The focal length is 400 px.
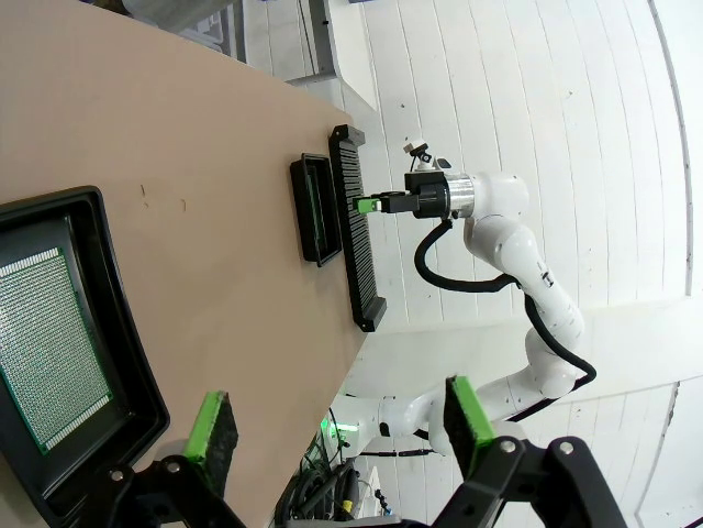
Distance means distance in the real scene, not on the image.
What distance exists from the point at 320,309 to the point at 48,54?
1.931 feet

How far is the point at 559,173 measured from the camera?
178.8 cm

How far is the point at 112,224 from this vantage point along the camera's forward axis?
0.888 feet

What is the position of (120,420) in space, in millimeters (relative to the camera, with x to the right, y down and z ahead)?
(-177, 116, 255)

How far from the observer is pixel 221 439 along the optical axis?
117mm

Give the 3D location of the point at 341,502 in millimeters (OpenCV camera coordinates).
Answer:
(-30, 691, 1047)

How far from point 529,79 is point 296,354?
1.860 meters

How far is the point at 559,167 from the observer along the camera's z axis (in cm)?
178.3

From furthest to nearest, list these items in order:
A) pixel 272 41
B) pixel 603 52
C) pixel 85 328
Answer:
pixel 272 41
pixel 603 52
pixel 85 328

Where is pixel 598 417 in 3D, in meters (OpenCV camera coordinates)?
(1.523, 0.911, 2.009)

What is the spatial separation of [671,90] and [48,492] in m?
2.637

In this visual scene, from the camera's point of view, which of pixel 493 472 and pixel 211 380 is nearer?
pixel 493 472

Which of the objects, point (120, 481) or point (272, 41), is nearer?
point (120, 481)

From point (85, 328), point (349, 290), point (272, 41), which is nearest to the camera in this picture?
point (85, 328)

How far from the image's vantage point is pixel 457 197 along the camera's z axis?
68.9cm

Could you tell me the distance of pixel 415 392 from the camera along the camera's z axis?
2.213 metres

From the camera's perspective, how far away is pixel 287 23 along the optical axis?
194.0 cm

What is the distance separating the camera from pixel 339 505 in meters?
1.034

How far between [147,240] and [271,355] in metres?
0.258

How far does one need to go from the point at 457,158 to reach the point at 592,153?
72.9cm

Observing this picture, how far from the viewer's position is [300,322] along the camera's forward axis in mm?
622

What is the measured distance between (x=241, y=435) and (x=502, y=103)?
75.64 inches

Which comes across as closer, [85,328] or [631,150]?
[85,328]
